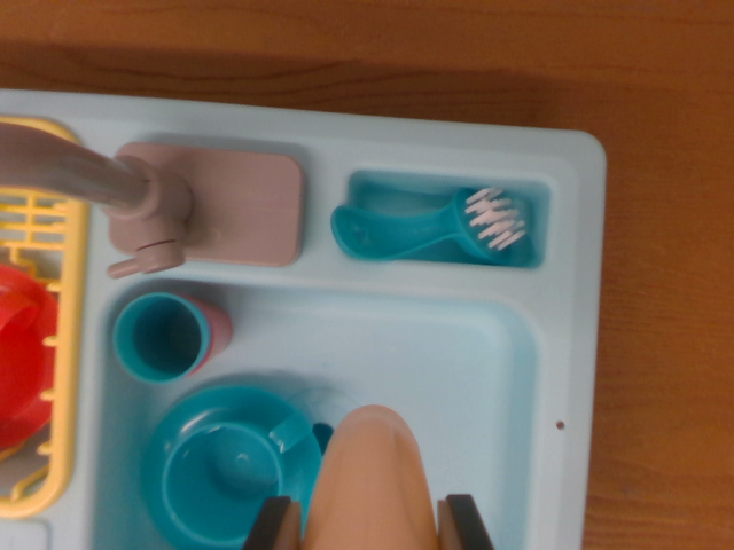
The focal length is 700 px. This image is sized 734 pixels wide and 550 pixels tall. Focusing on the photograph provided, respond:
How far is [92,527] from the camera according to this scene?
33.2 cm

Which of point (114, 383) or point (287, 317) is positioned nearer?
point (114, 383)

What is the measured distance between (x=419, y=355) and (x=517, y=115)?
0.15 meters

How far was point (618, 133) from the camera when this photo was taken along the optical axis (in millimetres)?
411

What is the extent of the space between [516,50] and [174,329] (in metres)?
0.25

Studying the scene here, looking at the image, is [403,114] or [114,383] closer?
[114,383]

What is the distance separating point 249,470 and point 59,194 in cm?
20.9

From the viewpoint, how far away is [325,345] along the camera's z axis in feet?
1.26

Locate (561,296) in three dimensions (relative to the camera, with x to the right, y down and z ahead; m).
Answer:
(0.086, 0.006, 0.317)

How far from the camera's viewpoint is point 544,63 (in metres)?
0.41

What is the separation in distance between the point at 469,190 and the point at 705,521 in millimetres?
250

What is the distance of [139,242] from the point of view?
27.4 centimetres

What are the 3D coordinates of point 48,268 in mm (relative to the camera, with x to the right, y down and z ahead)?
(-174, -7, 380)

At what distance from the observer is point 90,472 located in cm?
32.9

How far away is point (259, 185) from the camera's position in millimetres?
306

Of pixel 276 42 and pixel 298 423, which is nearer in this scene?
pixel 298 423

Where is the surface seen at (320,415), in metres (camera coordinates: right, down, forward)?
(-0.028, 0.073, 0.386)

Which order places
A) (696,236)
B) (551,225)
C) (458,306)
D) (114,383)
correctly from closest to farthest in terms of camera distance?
(551,225)
(114,383)
(458,306)
(696,236)

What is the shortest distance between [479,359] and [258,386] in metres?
0.12

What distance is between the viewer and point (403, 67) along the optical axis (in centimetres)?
41.6

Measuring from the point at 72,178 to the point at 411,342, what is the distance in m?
0.21

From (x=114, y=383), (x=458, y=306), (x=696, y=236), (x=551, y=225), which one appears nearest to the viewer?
(x=551, y=225)

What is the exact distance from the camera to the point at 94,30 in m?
0.42
